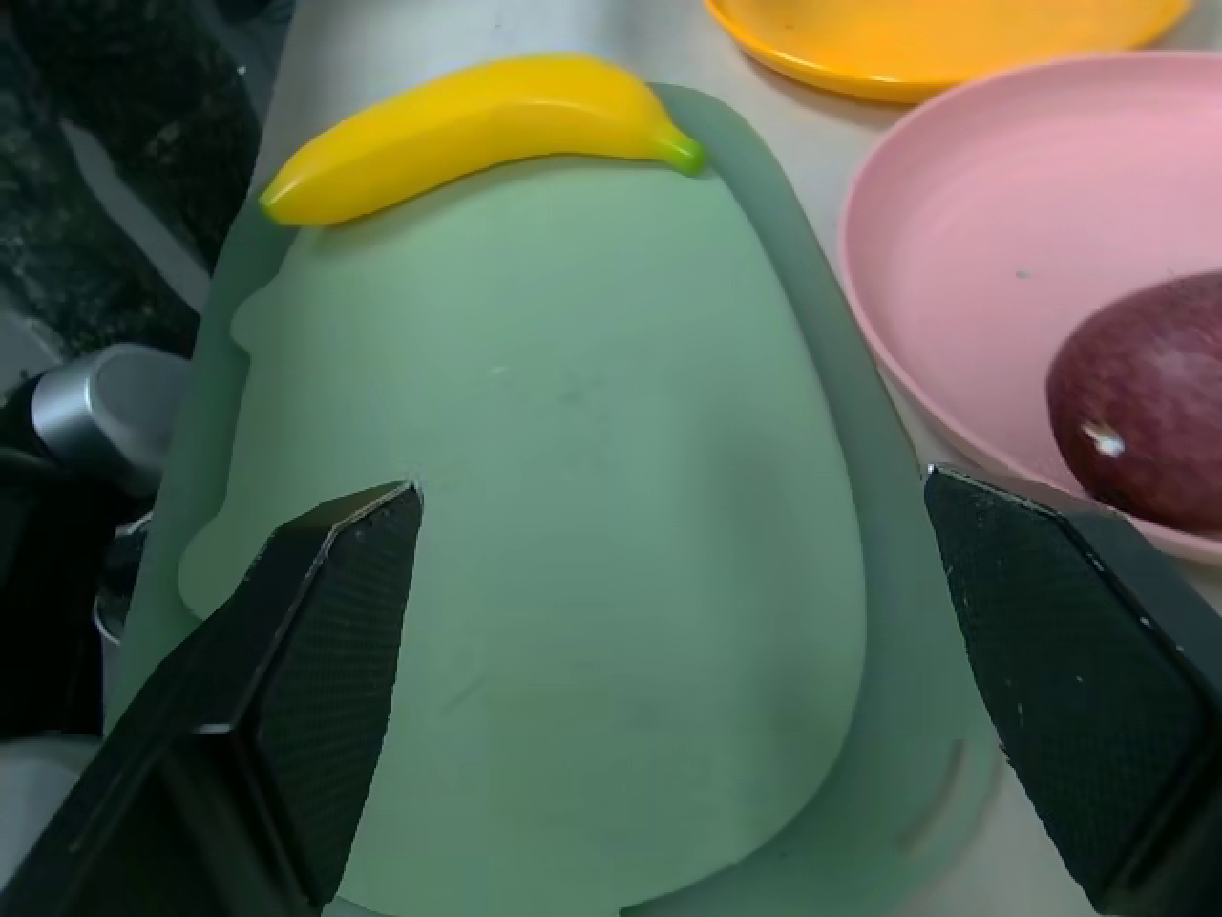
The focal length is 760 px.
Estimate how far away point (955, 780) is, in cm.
15.4
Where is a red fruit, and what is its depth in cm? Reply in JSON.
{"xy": [1135, 381], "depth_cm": 16.4}
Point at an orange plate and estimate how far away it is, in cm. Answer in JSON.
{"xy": [774, 33], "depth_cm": 32.8}
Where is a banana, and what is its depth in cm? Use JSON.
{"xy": [485, 115], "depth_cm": 27.7}
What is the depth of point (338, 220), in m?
0.279
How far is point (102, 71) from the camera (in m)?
0.703
